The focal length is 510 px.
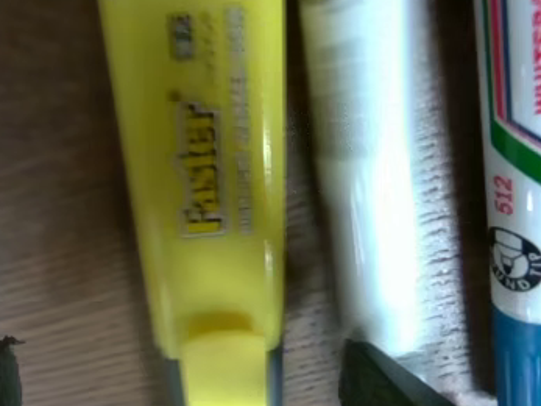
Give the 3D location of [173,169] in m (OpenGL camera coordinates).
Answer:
(-0.015, 0.005, -0.075)

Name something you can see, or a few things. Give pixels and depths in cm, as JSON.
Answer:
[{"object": "blue-capped whiteboard marker", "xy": [532, 136], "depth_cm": 8.4}, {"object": "white pen", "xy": [360, 136], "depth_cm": 8.0}, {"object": "yellow highlighter", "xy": [197, 136], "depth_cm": 7.4}]

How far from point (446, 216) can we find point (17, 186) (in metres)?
0.082

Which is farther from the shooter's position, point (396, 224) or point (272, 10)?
point (396, 224)

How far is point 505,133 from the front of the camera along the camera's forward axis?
85mm

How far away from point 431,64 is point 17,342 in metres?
0.098

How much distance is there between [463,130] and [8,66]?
8.0 centimetres

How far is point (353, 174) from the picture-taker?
0.083 meters

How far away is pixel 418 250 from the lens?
0.108 m

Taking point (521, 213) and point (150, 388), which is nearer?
point (521, 213)

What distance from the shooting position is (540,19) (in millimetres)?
75

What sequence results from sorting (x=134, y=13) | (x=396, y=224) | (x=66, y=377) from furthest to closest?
(x=66, y=377)
(x=396, y=224)
(x=134, y=13)

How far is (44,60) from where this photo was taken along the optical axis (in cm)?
7.8

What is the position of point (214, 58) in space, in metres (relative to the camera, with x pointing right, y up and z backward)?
(-0.008, 0.020, -0.069)

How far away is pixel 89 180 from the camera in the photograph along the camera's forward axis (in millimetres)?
88

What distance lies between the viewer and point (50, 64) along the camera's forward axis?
7.8 cm

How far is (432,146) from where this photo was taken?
98 mm
